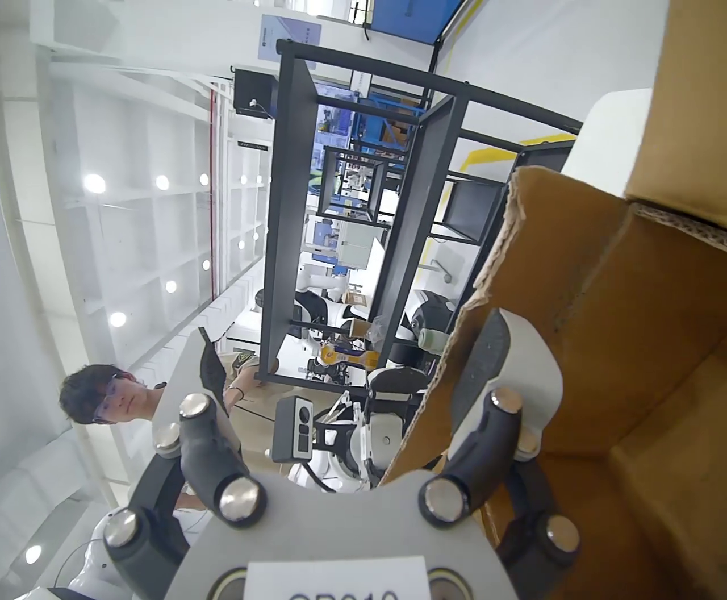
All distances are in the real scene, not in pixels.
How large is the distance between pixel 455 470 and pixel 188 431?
6.7 cm

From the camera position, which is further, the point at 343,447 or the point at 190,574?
the point at 343,447

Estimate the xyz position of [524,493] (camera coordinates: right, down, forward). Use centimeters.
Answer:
(4.4, 5.1, 6.9)

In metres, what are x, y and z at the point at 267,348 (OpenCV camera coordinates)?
(-0.211, 0.125, 0.662)

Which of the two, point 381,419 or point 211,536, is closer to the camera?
point 211,536

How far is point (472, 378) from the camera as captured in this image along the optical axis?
0.300ft

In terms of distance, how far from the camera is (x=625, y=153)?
0.309 m

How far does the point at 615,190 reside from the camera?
318mm

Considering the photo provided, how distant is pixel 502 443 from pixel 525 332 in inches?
1.44

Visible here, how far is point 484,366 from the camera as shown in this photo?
8.8 centimetres

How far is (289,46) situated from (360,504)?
0.596 meters

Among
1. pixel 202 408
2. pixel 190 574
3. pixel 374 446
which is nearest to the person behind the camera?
pixel 190 574

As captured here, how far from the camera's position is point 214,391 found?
92mm

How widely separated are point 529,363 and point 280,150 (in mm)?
537

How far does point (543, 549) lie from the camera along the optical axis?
5.6 cm

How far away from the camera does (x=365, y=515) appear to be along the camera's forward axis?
0.177 ft

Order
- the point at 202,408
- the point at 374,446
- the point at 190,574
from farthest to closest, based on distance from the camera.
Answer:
the point at 374,446
the point at 202,408
the point at 190,574

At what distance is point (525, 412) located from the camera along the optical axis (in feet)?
0.248

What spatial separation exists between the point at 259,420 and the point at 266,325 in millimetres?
389

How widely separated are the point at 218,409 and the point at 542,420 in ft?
0.301

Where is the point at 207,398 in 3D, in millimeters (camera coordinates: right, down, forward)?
(-42, 29, 78)

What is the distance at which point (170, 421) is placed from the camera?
0.077 meters
